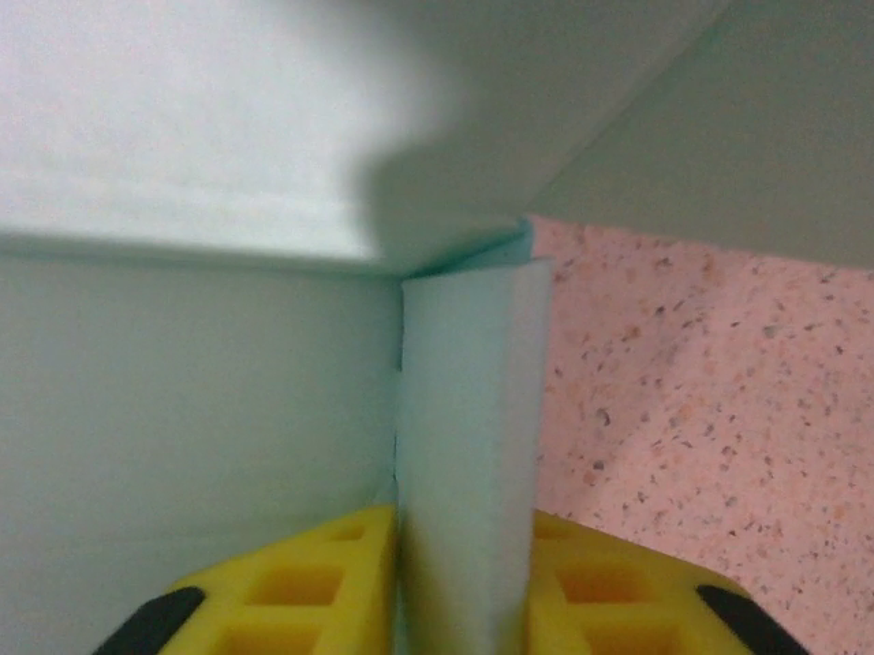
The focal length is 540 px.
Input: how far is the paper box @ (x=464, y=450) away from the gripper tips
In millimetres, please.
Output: approx 35 mm
